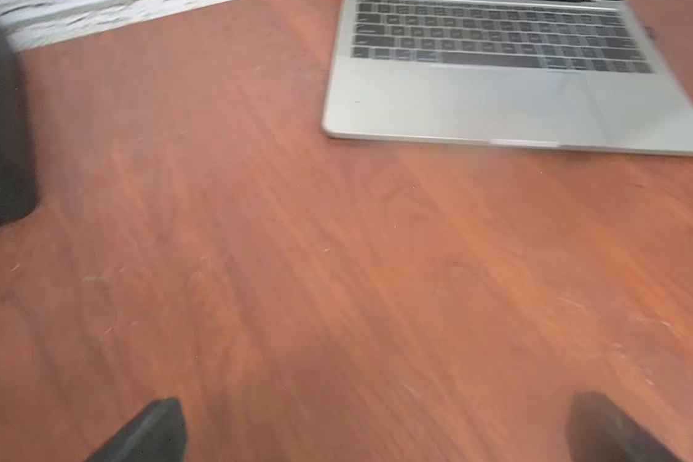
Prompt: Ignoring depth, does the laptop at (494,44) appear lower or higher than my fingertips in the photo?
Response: higher

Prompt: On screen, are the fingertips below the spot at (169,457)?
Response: no

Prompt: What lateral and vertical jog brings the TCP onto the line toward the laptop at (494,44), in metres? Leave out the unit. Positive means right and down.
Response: [0.107, -0.015]

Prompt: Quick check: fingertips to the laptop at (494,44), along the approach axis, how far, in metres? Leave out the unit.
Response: 0.338

